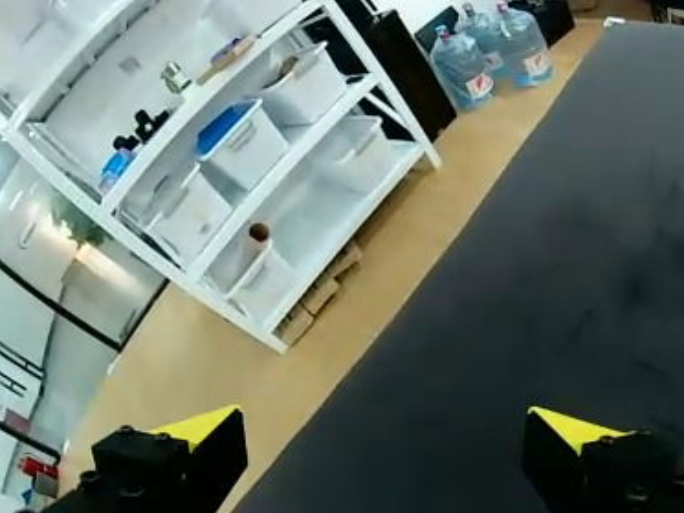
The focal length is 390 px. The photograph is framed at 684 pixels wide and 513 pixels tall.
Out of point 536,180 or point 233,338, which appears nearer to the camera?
point 536,180

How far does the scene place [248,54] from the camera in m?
1.164

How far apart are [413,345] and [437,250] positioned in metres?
1.094

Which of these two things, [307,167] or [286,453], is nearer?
[286,453]

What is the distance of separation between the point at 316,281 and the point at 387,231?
375mm

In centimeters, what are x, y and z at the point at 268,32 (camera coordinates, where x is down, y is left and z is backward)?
(-77.9, 27.2, -116.7)

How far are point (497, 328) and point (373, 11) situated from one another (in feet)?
5.865

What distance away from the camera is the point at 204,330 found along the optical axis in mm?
2096

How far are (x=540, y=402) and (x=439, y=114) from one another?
1.835 meters

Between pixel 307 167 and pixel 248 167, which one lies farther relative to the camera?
pixel 307 167

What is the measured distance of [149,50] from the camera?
134.5 centimetres

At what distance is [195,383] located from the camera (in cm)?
184.6

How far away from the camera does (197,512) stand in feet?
0.236

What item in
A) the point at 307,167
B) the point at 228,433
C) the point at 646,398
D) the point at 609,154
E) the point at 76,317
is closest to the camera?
the point at 228,433

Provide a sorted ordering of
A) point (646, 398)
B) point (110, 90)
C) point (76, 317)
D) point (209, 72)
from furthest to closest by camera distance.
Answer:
point (76, 317), point (110, 90), point (209, 72), point (646, 398)

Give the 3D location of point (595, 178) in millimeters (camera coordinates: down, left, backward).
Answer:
(-92, -282, -361)

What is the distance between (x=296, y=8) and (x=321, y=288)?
3.673 ft

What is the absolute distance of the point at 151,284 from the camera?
285.0 centimetres

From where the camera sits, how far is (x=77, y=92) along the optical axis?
1246mm

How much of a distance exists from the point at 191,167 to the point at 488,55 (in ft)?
5.036

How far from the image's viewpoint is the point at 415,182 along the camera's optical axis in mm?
1759

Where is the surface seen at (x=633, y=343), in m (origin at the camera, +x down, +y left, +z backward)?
(0.070, -0.236, -0.244)

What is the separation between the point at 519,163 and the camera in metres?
0.445
